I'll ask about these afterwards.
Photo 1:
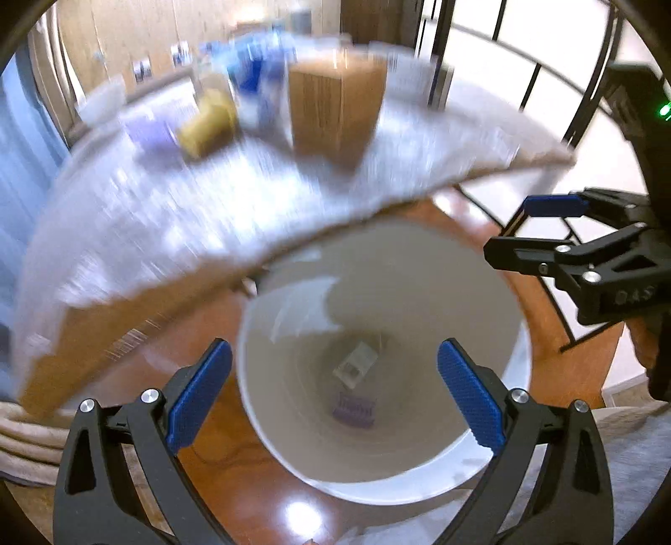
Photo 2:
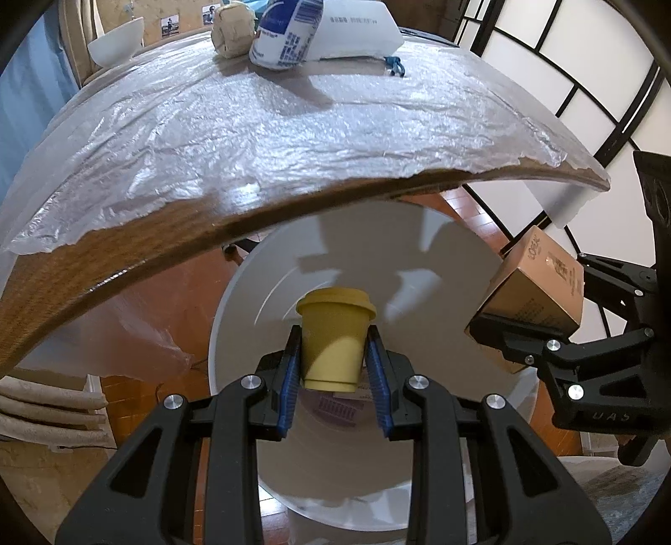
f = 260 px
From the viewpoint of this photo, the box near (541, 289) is 3.4 in away.
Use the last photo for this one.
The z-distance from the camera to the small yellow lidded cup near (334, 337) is 4.0 in.
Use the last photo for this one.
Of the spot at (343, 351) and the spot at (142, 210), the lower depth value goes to the spot at (142, 210).
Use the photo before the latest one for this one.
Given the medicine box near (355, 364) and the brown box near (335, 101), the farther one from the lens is the medicine box.
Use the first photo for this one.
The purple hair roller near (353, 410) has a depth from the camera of 14.4 in.
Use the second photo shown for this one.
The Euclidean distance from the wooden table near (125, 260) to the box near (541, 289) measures 6.4 in.
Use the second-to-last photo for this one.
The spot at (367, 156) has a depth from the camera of 6.2 in.
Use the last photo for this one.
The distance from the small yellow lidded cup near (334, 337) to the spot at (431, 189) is 3.2 in.
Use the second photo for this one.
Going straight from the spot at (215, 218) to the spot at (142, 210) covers 1.2 in.
